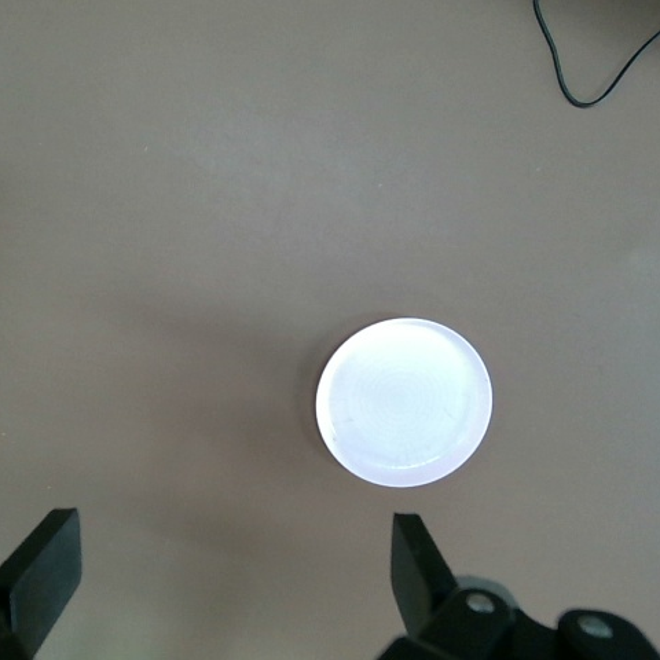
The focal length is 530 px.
- For the next grasp on the white plate near x=404, y=391, shift left or shift right?
1. left
2. right
- 2.
- Is the white plate near x=404, y=391 beyond where the jaws end up after a 20 centimeters advance along their pointing direction?
1. Yes
2. No
- 1.
